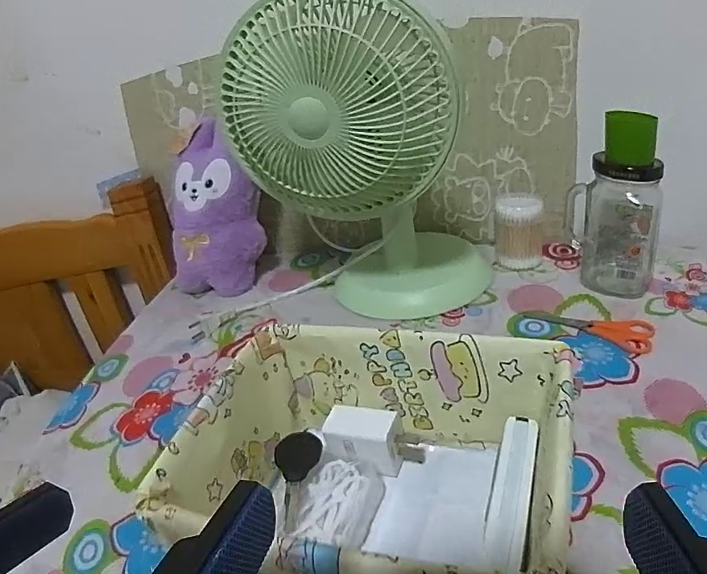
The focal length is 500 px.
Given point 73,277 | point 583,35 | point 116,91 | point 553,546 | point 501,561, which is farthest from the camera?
point 73,277

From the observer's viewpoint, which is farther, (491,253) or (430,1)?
(491,253)

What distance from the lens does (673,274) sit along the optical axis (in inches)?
18.65

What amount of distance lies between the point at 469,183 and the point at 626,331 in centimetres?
27.3

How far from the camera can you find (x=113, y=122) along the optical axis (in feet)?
2.10

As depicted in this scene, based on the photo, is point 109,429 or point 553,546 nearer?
point 553,546

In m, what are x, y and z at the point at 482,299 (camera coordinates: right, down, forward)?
(0.130, 0.012, 0.488)

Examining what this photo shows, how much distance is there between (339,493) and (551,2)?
53.3cm

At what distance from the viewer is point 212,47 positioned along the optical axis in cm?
56.9

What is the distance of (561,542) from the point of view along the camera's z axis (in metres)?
0.15

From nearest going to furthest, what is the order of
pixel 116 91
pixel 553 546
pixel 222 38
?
1. pixel 553 546
2. pixel 222 38
3. pixel 116 91

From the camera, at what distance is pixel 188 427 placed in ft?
0.82

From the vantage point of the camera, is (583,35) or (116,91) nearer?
(583,35)

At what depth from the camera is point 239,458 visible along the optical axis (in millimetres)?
281

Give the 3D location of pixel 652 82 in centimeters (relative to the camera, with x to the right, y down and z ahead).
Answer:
(33.3, -25.6, 47.1)

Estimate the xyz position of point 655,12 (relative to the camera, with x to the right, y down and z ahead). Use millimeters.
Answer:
(321, -334, 429)

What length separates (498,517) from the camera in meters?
0.22

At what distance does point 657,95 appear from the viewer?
47.6 cm

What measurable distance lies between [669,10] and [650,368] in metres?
0.42

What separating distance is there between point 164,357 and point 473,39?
485 millimetres

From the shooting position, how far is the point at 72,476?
1.201 ft

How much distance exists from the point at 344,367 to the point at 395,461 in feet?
0.23

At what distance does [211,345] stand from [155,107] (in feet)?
1.17
